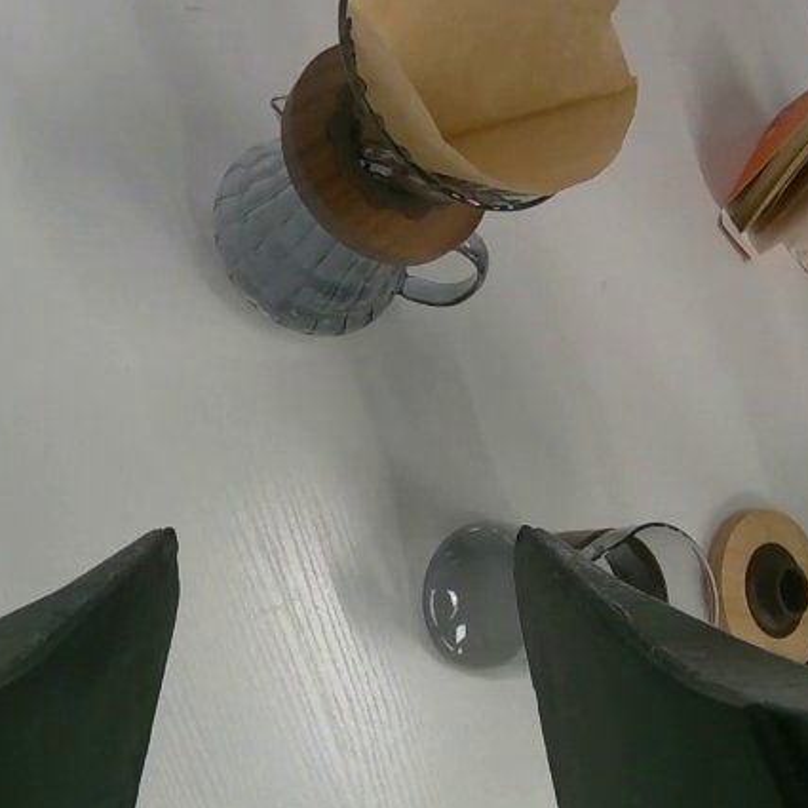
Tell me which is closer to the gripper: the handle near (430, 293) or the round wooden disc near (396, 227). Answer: the round wooden disc
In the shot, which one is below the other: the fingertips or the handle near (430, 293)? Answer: the fingertips
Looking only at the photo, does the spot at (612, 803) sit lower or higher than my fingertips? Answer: lower
